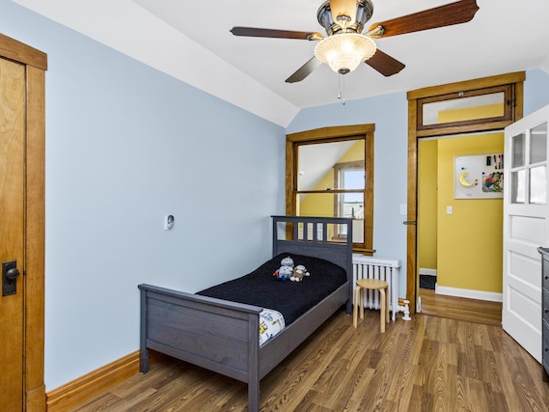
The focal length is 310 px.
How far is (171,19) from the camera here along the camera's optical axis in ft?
6.94

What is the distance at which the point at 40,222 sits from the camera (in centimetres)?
172

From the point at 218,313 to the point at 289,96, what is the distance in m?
2.61

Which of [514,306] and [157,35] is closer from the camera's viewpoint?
[157,35]

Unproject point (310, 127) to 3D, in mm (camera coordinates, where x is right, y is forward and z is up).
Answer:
(454, 3951, 987)

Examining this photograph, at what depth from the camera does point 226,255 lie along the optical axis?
307 cm

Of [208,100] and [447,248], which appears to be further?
[447,248]

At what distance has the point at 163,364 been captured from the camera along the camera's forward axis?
234cm

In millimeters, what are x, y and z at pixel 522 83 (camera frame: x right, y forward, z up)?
(2277, 2837, 1125)

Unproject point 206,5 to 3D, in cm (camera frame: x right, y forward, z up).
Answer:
(-42, 198, 126)

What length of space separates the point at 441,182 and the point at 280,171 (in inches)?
83.5

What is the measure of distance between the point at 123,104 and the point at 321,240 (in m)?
2.39

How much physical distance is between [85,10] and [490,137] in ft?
13.9

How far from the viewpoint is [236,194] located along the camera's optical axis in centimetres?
322

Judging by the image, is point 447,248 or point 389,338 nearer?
point 389,338

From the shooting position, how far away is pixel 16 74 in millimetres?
1639

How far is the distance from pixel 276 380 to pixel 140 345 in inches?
38.9

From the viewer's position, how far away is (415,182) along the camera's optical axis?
10.9ft

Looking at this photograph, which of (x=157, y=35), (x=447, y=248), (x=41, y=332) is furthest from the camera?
(x=447, y=248)

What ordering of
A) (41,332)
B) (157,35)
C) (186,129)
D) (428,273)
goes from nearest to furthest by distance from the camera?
1. (41,332)
2. (157,35)
3. (186,129)
4. (428,273)

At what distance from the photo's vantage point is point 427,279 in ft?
15.7

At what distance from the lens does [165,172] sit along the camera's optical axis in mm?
2427

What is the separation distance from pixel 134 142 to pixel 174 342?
1.38 m
